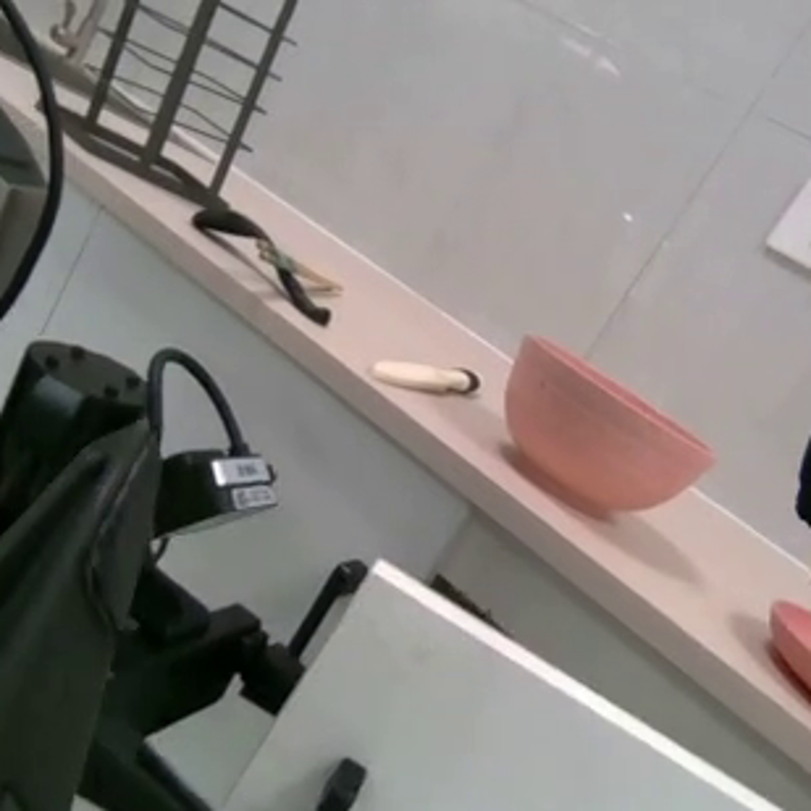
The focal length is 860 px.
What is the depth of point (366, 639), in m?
0.346
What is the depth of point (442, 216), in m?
1.189
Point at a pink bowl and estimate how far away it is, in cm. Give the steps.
Pixel: (620, 457)
Endpoints: (507, 382), (672, 495)
Apparent size = √((672 − 507)² + (495 − 382)²) = 200 px
Actual size ≈ 12.4 cm
Depth = focal length × actual size ÷ apparent size = 860 × 12.4 ÷ 200 = 53.3 cm
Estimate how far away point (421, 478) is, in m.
0.501
